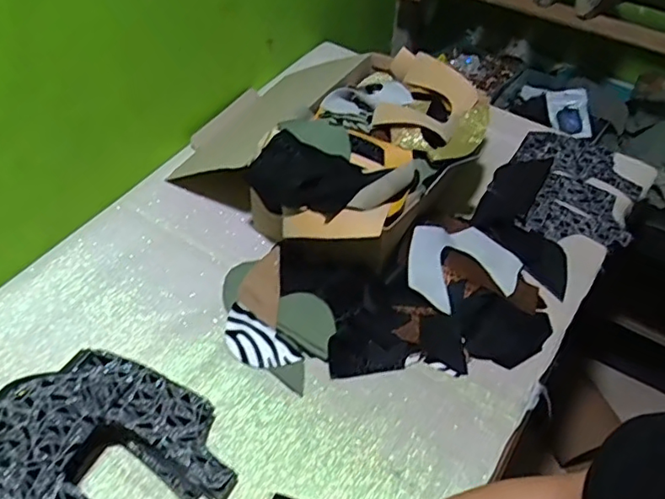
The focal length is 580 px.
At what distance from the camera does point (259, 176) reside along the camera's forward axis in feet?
2.215

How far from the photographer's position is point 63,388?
53.5cm

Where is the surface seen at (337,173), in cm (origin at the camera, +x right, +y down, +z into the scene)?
(0.6, -9.0, 68.4)

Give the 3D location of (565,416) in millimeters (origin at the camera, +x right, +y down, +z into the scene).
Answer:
(518, 371, 1291)

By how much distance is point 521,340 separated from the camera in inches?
26.82

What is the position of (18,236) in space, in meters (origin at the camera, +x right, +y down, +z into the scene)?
(-0.413, -0.017, 0.767)

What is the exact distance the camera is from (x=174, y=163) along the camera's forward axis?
2.819ft

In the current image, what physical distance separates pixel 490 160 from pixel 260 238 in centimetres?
37.5

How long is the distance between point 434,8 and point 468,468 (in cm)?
96.5

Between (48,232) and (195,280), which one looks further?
(48,232)

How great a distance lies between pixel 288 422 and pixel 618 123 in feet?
2.650

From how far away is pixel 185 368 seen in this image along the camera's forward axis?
0.654 m

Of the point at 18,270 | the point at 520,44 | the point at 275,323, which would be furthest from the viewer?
the point at 520,44

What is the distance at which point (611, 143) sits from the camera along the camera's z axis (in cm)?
104.5

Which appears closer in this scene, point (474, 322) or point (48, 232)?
point (474, 322)

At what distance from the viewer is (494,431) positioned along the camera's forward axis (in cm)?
62.1

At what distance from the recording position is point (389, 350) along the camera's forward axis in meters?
0.665

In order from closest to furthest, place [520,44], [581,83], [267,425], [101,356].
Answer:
[101,356] < [267,425] < [581,83] < [520,44]

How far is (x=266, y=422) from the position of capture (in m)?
0.617

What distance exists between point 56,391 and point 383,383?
1.081 feet

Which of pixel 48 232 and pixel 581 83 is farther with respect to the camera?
pixel 581 83

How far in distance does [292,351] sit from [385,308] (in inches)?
4.84

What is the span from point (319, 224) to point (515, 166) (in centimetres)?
36.1
